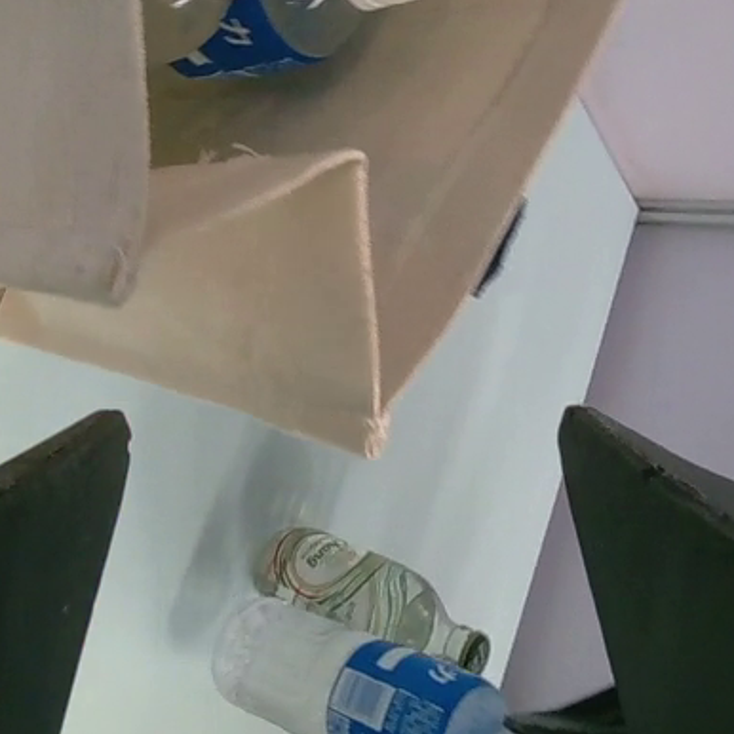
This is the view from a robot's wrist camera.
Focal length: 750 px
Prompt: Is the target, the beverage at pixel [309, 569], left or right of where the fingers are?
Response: left

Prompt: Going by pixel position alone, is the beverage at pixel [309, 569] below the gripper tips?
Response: yes

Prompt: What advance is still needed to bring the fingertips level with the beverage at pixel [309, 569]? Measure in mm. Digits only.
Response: 108

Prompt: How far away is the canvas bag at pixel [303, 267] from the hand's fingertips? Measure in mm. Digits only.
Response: 49

